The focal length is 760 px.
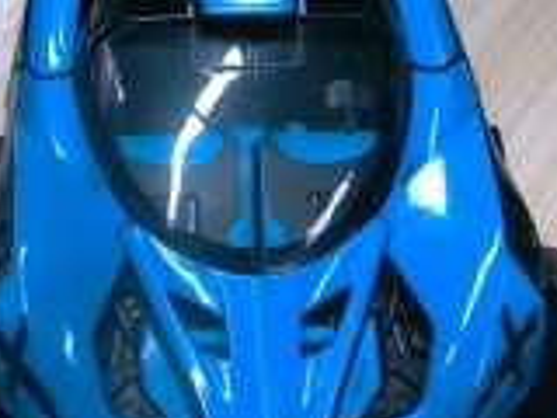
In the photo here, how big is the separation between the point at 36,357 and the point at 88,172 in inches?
0.86

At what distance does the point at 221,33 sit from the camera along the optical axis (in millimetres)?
88

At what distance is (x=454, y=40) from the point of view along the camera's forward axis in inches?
3.96

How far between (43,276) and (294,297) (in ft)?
0.09

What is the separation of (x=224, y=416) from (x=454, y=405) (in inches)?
0.93

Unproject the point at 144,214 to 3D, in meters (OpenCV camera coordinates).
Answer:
(-0.015, 0.001, 0.082)

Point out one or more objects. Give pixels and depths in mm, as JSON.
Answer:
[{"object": "car", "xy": [252, 179], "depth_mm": 84}]

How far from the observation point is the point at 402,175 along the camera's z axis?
3.47 inches

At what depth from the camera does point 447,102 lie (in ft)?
0.31

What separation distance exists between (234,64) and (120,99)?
0.01 m

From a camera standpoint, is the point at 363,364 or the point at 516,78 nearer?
the point at 363,364

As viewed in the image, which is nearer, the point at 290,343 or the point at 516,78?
the point at 290,343

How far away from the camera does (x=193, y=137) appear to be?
85mm

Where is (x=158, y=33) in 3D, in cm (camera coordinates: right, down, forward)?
(-1.4, -2.0, 8.8)

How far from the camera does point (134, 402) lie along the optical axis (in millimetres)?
75

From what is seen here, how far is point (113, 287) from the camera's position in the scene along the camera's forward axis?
78 millimetres

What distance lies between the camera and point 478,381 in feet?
0.26
